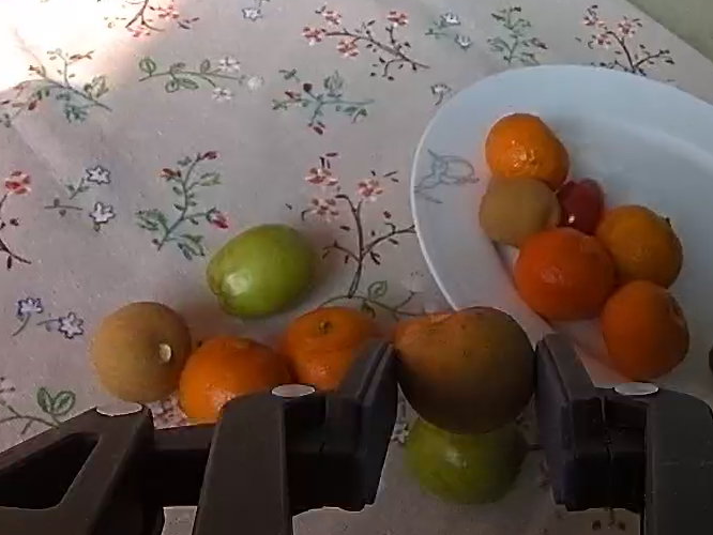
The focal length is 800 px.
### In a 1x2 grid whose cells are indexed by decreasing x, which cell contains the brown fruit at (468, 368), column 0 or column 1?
column 0

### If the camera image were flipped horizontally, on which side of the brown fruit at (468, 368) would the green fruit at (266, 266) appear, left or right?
right

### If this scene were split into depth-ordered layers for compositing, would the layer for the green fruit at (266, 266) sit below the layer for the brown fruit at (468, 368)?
yes

